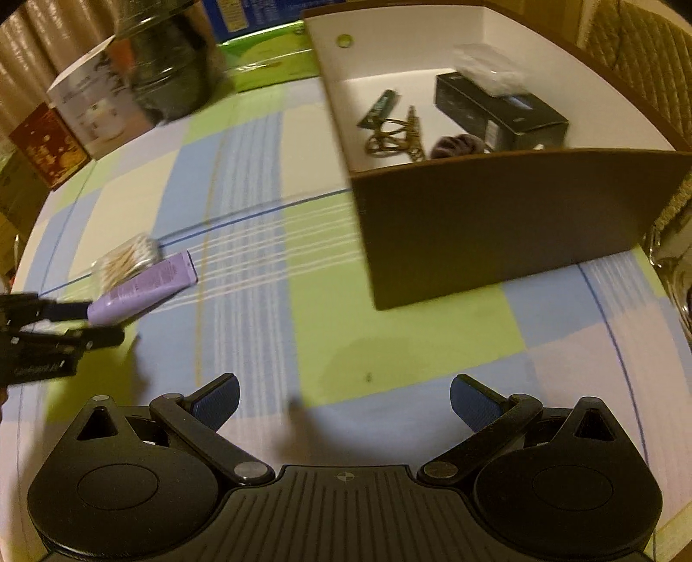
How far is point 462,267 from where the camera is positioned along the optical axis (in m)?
0.184

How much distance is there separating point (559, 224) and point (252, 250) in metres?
0.228

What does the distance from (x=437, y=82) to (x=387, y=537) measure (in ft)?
1.241

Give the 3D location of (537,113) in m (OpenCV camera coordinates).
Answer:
(0.186, -0.177, 0.231)

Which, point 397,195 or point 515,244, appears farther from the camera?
point 515,244

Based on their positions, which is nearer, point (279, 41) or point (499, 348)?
point (499, 348)

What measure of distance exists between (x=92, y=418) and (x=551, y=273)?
27.3cm

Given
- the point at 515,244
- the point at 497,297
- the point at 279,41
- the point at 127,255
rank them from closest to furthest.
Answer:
the point at 515,244, the point at 497,297, the point at 127,255, the point at 279,41

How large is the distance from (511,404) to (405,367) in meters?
0.114

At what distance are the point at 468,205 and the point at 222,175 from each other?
27.8 cm

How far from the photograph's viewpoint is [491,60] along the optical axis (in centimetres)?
24.3

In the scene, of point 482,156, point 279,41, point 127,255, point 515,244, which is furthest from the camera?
point 279,41

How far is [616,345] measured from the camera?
174mm

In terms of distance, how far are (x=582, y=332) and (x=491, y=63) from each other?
0.270m

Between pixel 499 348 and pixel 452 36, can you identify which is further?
pixel 452 36

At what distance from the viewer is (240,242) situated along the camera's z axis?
10.55 inches

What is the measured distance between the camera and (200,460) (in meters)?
0.061

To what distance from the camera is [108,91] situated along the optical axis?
1.065 feet

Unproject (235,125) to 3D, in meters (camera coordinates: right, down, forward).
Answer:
(-0.141, -0.226, 0.364)

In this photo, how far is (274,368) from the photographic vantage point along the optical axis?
212mm

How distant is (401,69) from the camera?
364 millimetres

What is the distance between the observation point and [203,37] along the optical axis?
33.6 centimetres

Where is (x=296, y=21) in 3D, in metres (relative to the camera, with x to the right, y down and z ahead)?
(-0.065, -0.379, 0.319)
